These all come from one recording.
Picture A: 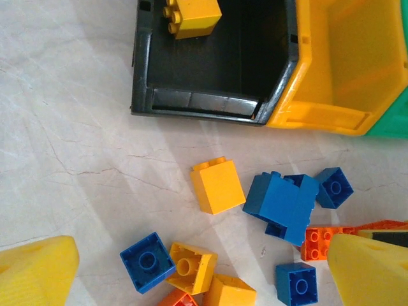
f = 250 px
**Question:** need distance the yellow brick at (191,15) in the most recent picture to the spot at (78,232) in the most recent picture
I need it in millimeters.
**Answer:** 204

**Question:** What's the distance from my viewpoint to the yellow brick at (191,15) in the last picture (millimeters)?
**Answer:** 215

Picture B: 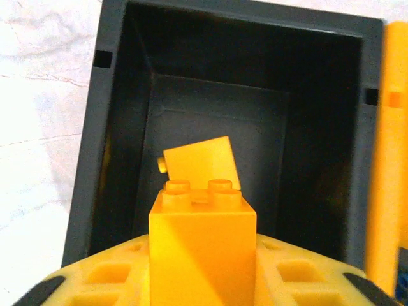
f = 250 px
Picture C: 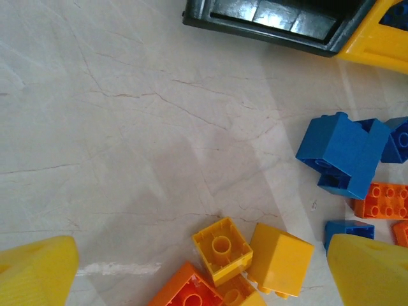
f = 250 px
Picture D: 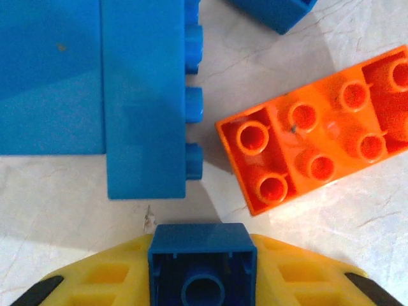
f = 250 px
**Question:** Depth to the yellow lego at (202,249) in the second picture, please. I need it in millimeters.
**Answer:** 75

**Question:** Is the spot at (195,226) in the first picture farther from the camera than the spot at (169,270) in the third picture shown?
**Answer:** Yes.

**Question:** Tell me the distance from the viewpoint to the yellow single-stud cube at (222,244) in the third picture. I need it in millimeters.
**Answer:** 180

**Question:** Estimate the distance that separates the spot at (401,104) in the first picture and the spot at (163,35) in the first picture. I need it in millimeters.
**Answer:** 240

